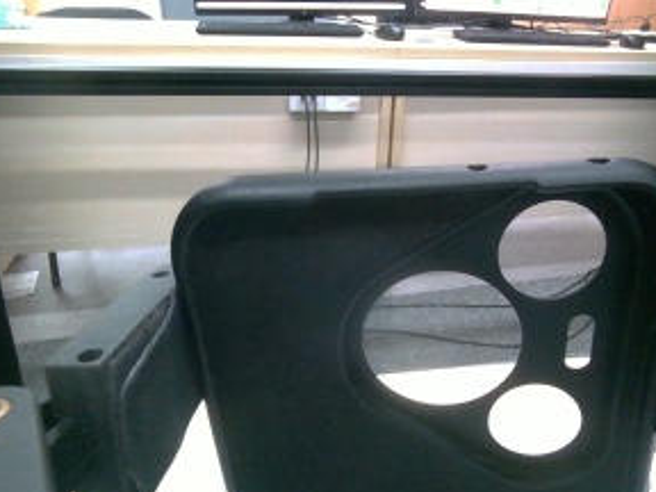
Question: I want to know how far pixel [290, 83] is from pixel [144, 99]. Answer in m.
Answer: 0.491 m

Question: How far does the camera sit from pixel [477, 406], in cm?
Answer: 8.3 cm

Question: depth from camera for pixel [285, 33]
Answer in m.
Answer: 1.282 m

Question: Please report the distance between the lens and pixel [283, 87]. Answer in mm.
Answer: 835 mm

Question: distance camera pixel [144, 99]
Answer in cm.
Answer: 116.6 cm

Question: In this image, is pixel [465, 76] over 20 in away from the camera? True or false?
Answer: true

